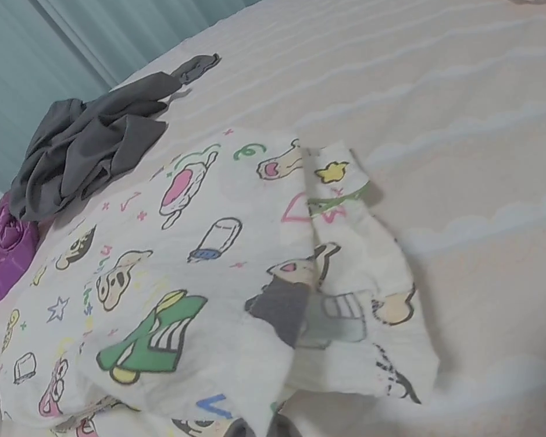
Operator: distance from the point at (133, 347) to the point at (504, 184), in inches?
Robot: 8.0
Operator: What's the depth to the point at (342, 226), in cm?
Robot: 14.9
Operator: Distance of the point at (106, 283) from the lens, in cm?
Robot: 16.0
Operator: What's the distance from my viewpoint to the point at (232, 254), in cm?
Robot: 15.0
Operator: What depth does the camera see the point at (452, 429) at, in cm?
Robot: 8.8
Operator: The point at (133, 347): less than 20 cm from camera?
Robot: yep
